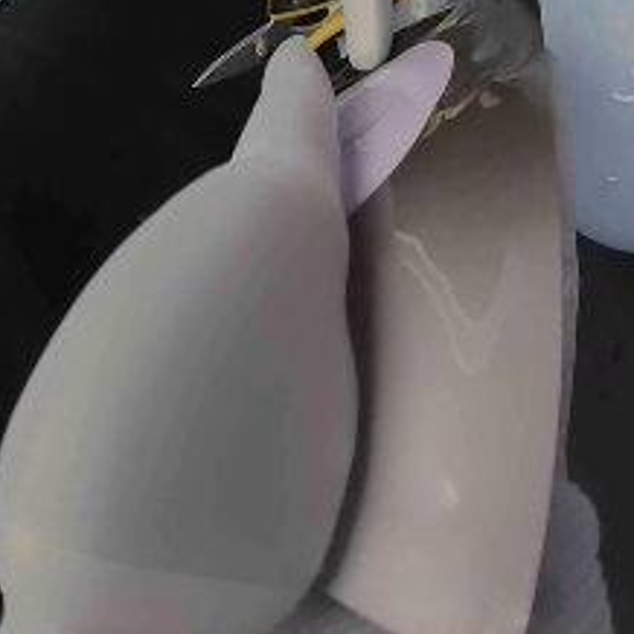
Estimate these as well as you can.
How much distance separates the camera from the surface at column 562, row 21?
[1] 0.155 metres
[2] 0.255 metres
1
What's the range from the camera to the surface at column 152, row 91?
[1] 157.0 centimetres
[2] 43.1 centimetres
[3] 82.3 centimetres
3
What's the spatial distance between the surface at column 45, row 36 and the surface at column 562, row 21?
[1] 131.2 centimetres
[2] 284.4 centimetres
1
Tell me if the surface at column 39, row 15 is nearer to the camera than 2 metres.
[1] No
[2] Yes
2
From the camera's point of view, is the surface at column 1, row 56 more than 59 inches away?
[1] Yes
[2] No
2
